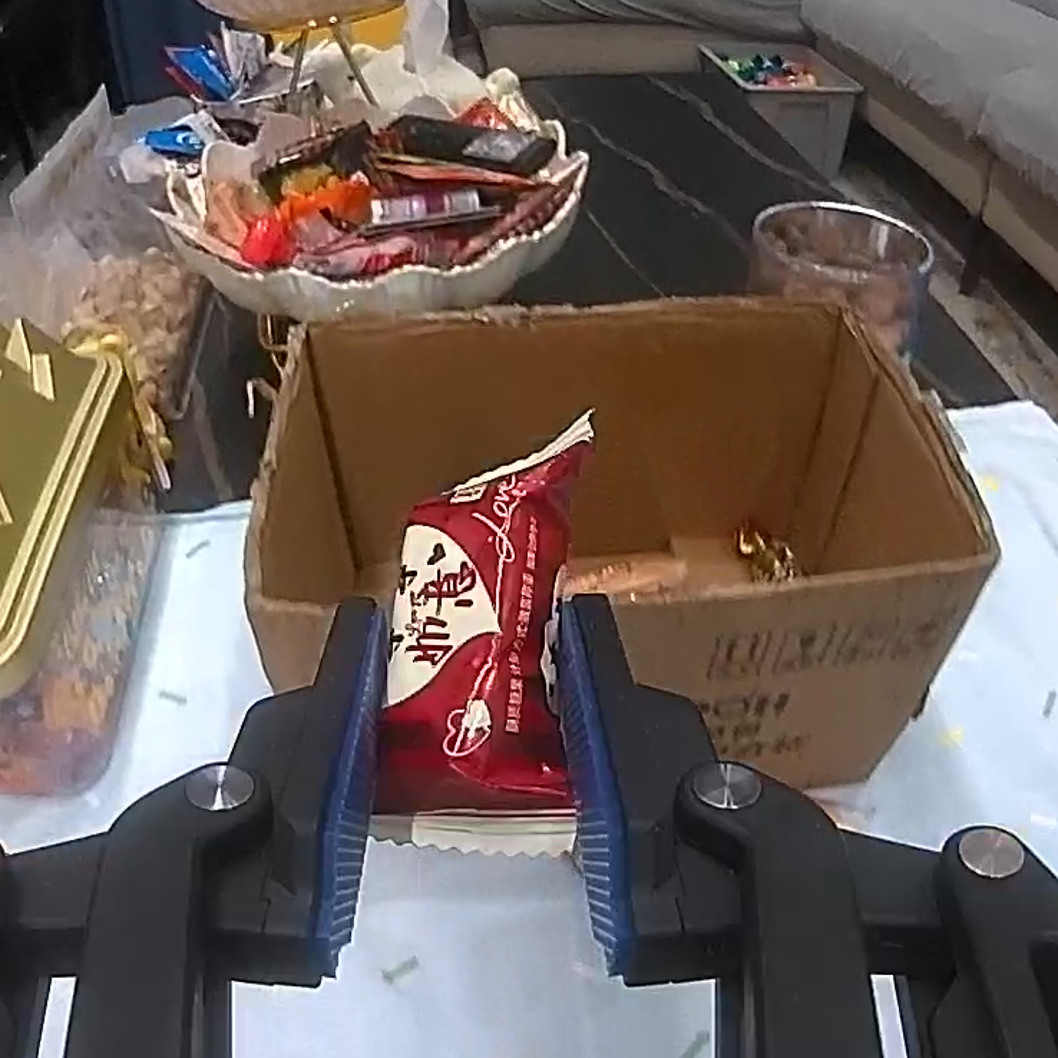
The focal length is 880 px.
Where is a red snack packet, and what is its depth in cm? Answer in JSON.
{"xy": [482, 630], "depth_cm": 10.8}
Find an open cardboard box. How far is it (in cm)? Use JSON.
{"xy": [898, 658], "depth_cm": 26.1}
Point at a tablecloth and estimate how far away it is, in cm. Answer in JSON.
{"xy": [1027, 716], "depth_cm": 33.9}
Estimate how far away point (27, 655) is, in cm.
30.0
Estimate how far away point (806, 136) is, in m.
1.656
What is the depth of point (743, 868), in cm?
6.8
